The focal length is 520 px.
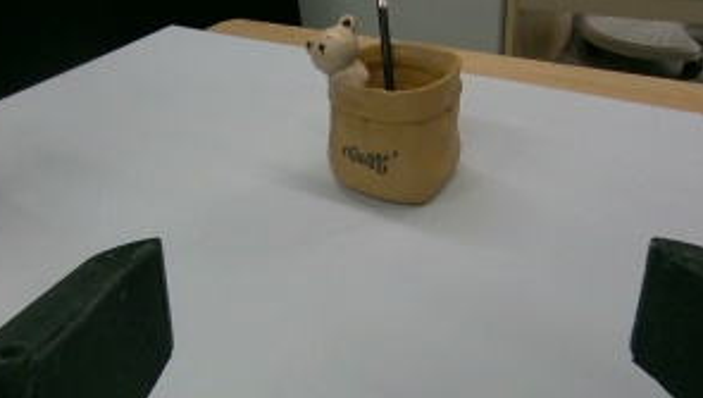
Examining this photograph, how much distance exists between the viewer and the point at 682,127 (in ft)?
1.166

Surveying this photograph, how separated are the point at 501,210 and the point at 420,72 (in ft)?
0.332

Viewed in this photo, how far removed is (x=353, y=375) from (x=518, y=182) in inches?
6.73

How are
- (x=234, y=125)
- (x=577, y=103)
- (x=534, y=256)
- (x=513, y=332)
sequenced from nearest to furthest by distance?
(x=513, y=332), (x=534, y=256), (x=577, y=103), (x=234, y=125)

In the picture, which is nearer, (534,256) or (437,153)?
(534,256)

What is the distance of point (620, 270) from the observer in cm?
25.7

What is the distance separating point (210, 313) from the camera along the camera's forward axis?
0.266 meters

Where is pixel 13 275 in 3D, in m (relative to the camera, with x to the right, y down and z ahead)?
(-0.205, 0.046, 0.310)

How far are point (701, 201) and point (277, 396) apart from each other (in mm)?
256

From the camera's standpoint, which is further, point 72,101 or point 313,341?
point 72,101

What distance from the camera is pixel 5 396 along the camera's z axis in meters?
0.056

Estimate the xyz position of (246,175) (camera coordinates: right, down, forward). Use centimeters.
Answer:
(-7.5, -1.7, 37.3)

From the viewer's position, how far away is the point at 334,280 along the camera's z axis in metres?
0.276

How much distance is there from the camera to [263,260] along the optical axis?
0.967 ft

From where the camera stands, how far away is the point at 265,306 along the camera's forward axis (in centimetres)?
26.6

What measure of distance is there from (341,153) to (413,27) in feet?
4.741

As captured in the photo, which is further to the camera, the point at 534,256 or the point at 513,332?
the point at 534,256

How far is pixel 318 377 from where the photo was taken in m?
0.227

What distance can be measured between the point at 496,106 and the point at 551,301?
0.206 m

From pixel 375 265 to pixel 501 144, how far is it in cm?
14.6

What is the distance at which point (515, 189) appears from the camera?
322 mm

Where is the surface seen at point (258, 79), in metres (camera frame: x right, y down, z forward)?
(-0.090, -0.115, 0.510)

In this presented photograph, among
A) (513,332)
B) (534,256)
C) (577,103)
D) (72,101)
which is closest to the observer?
(513,332)
